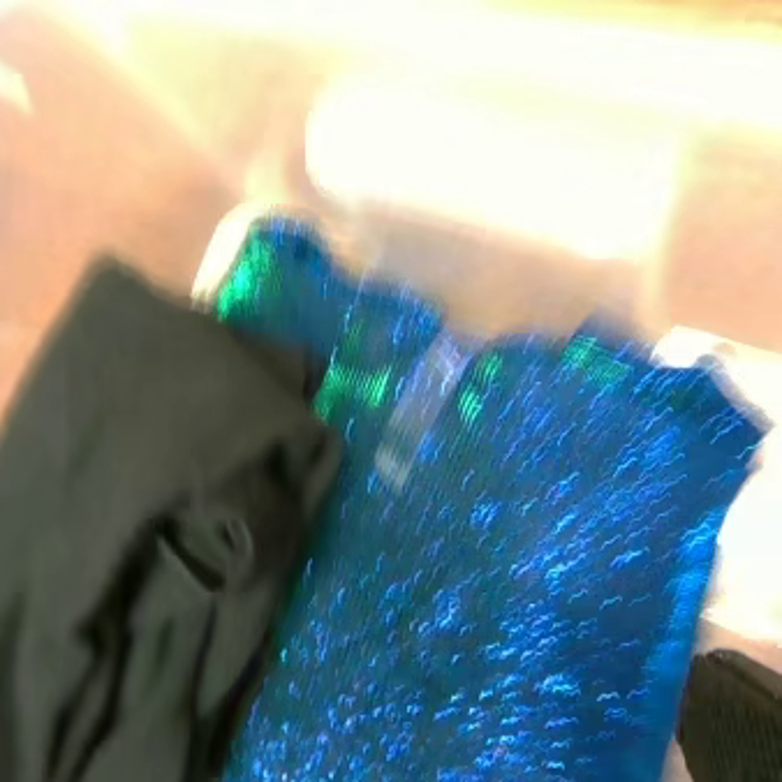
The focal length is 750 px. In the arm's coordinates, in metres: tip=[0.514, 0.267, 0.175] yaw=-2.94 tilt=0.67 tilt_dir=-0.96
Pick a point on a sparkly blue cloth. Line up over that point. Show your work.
Sparkly blue cloth: at (463, 709)
Going straight down, the gripper lands at: (455, 616)
Offset right in the image ≈ 0.001 m
Offset up in the image ≈ -0.024 m
Image right, in the arm's axes = (cos(yaw), sin(yaw)) = (cos(-2.94), sin(-2.94)) = (-0.980, -0.200)
Image up, in the arm's axes = (-sin(yaw), cos(yaw)) = (0.200, -0.980)
Move = offset right × image right + offset up × image up = 0.001 × (-0.980, -0.200) + (-0.024) × (0.200, -0.980) = (-0.006, 0.023) m
New position = tip + move = (0.514, 0.267) + (-0.006, 0.023) = (0.508, 0.290) m
Length of the move = √((-0.006)² + 0.023²) = 0.024 m
Lined up to begin with (within 0.02 m)? 0.024 ≥ 0.02, so no
